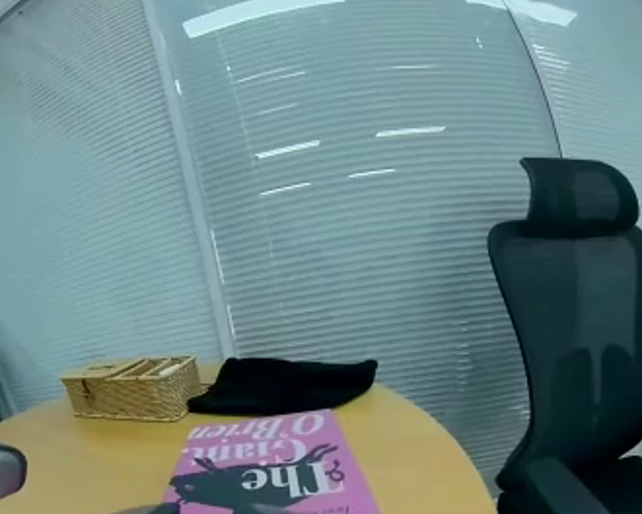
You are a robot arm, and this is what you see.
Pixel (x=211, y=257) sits 0.758 meters from the camera.
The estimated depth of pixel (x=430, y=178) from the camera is 0.829 meters.
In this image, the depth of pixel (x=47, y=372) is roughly 0.685 meters.
